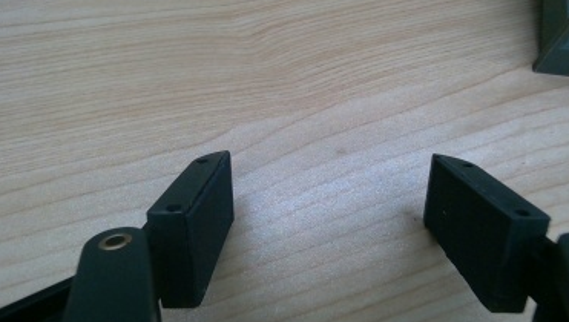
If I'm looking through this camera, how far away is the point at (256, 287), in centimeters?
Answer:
Close to 10.0 centimeters.
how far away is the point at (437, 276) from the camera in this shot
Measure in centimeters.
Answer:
I'd estimate 10.0 centimeters.
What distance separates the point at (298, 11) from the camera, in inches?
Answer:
About 6.3 inches from the camera.
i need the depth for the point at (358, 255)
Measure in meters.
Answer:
0.104 meters or so.
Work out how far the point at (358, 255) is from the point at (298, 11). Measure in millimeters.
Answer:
They're about 118 millimeters apart.
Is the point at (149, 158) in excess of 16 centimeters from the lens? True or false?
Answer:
false
